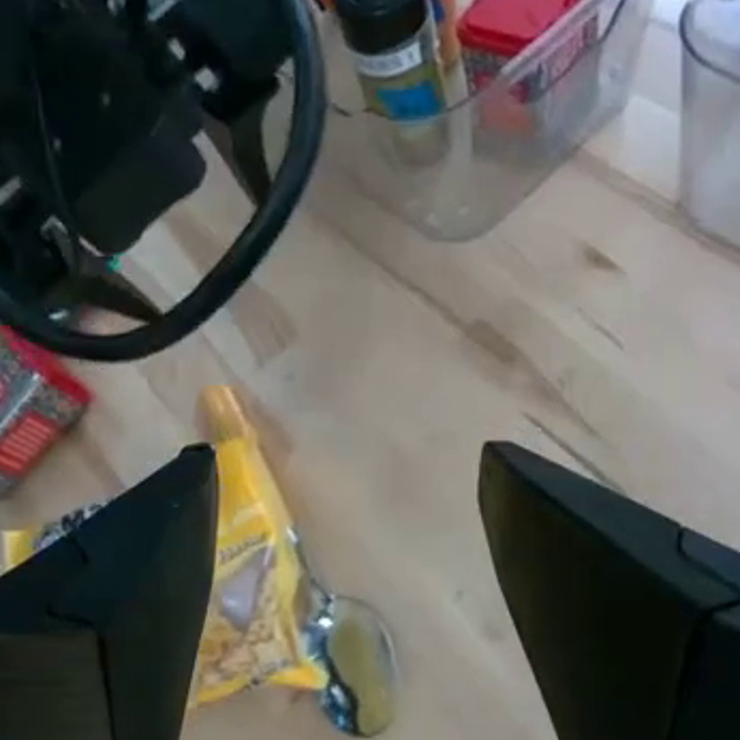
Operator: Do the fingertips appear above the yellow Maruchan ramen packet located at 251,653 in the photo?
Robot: yes
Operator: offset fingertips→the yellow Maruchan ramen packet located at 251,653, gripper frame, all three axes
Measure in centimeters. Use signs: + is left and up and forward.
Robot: (3, -15, 13)
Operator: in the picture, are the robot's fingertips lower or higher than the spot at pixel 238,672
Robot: higher
